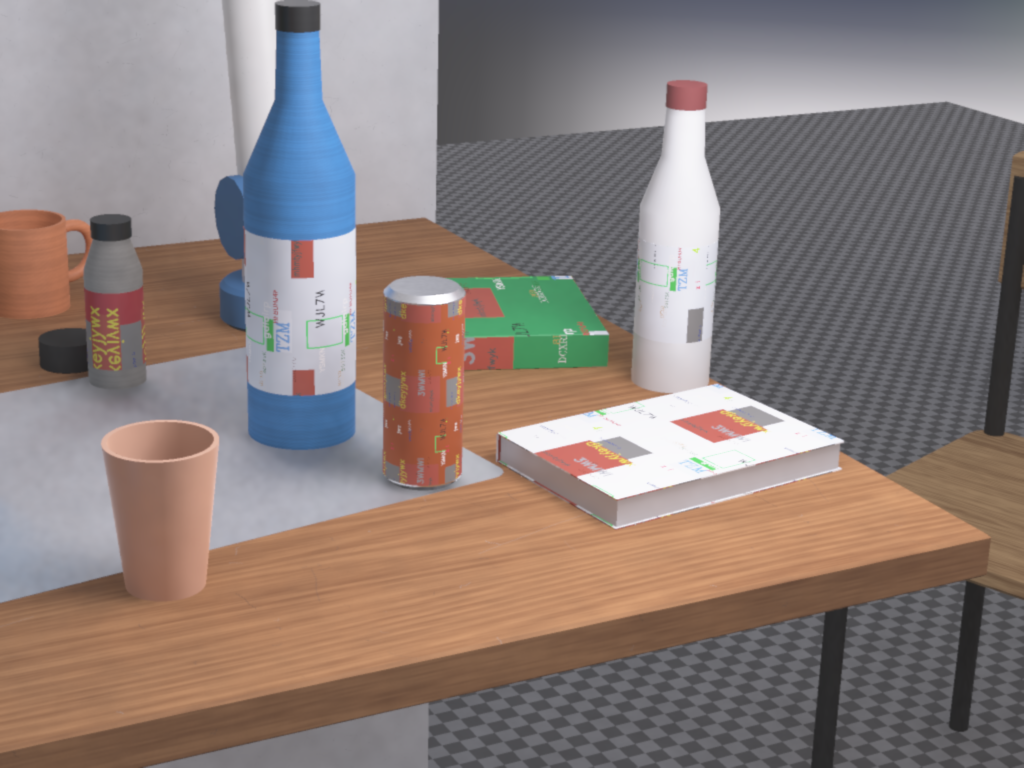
> Is the box at column 530, row 324 less than 10 feet away from where the picture was taken? (yes/no)
Yes.
> So how far is the bottle at column 677, row 253 from the box at column 530, row 324?
Approx. 0.5 feet.
> How far is point column 891, row 617 from where the picture was taken?
Approx. 10.2 feet.
